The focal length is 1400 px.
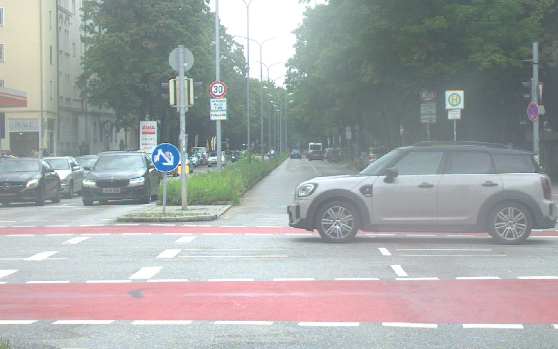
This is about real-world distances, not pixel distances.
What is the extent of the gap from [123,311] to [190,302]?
961mm

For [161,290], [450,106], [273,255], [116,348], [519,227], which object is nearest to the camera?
[116,348]

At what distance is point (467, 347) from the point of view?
10.6 metres

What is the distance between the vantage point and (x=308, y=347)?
1060 cm

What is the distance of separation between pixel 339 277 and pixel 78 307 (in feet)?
12.5

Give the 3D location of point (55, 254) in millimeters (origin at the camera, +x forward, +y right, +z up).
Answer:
(20184, -3203, -1141)

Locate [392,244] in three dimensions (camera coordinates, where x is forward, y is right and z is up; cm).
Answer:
(2157, 175, -107)

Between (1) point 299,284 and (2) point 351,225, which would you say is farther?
(2) point 351,225

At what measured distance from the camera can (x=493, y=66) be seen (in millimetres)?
50488

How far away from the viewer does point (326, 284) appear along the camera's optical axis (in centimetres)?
1561

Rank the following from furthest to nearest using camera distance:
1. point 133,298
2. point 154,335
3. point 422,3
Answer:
point 422,3 → point 133,298 → point 154,335

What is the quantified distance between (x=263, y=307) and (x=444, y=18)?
3374 cm

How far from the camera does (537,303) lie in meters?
13.4

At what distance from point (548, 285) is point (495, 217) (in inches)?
245

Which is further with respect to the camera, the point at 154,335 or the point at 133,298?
the point at 133,298

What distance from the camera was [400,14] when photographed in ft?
152

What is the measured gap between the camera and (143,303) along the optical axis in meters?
13.8

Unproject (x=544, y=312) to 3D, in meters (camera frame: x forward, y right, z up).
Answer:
(12.95, 2.46, -1.27)

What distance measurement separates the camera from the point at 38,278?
16.6 metres

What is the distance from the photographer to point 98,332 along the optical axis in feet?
38.1

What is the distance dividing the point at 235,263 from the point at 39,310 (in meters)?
5.37

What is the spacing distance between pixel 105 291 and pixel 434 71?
33.3 metres

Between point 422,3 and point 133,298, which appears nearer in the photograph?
point 133,298
